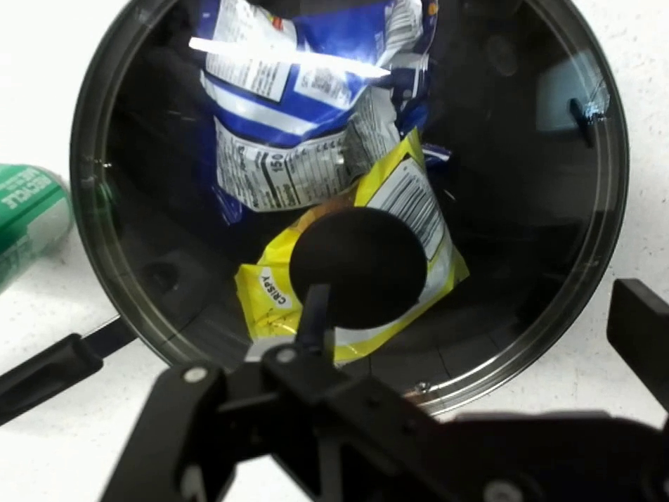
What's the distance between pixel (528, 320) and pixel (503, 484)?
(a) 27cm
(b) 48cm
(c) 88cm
(a)
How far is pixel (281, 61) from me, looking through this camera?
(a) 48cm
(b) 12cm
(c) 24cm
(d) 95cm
(c)
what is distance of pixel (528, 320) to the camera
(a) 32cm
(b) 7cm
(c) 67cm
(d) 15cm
(a)
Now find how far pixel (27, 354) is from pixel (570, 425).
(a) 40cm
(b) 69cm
(a)
